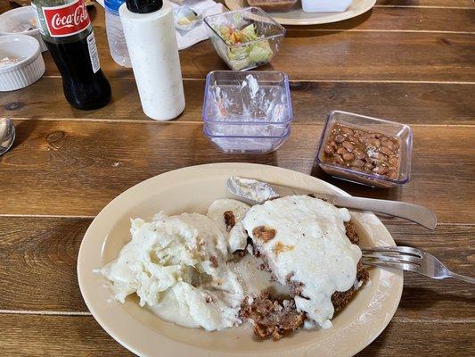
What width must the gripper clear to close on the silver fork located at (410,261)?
2.1 cm
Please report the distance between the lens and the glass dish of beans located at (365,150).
72.3 cm
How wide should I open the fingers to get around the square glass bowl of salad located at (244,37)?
9.8 cm
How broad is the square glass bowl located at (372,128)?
10.5 cm
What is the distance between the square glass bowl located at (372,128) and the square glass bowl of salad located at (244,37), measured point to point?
22.6 cm
